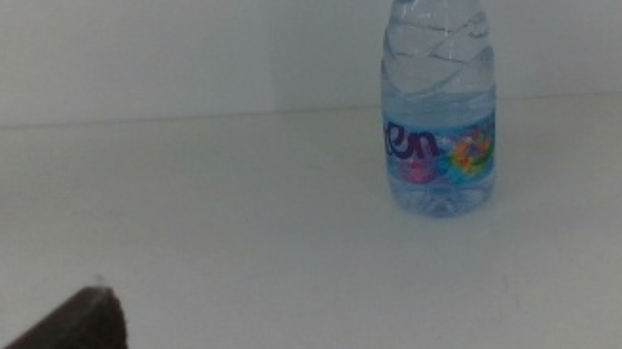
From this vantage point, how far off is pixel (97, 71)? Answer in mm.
653 mm.
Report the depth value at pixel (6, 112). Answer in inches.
Somewhere near 26.6 in.
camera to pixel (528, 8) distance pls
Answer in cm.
I'd say 61.0 cm.
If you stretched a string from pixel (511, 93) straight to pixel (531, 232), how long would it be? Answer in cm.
roughly 18.1 cm
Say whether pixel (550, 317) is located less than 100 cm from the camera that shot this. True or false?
true
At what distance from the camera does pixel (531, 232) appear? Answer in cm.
Looks like 49.1 cm.
